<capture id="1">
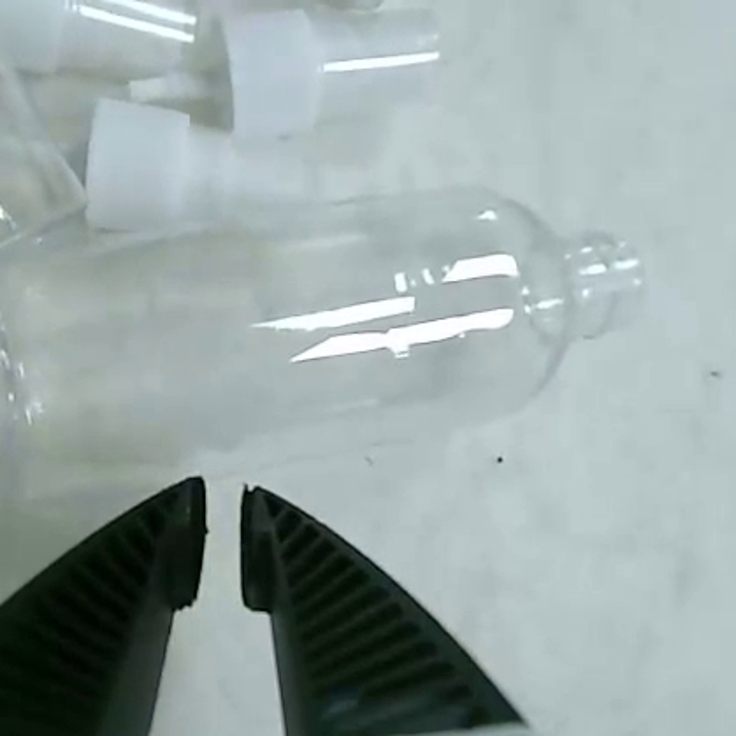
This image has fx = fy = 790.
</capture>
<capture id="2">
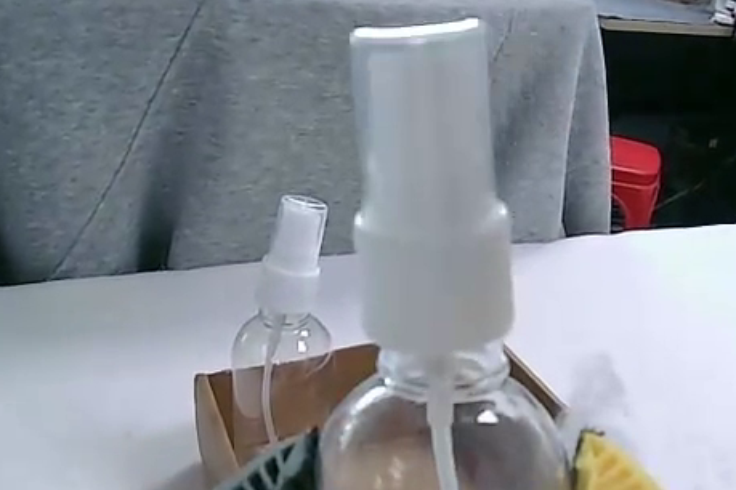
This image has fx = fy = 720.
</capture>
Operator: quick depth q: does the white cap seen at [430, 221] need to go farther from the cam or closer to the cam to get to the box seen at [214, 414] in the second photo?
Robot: Farther
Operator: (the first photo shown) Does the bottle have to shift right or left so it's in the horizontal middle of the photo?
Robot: Right
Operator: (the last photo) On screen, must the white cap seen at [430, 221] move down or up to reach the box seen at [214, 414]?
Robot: Down
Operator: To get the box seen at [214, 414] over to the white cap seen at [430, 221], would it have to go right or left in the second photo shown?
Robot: Right
